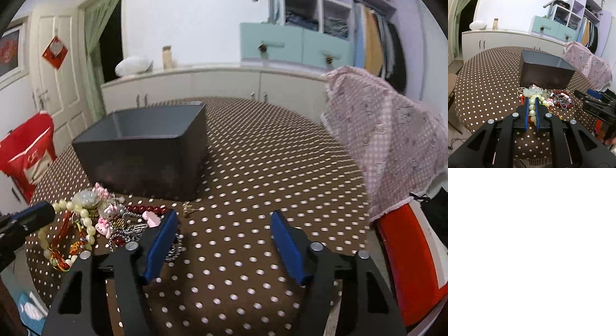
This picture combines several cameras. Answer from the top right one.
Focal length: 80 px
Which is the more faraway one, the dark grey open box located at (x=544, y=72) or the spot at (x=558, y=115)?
The dark grey open box located at (x=544, y=72)
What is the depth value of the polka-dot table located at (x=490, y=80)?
7.2 in
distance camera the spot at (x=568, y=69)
7.2 in
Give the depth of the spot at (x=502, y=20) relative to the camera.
38.4 in
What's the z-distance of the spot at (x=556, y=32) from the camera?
36.7 in
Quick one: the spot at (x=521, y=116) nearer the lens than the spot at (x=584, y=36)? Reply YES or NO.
YES
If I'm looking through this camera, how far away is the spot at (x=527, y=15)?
38.5 in
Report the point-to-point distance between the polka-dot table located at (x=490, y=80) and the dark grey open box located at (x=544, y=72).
5.3 in
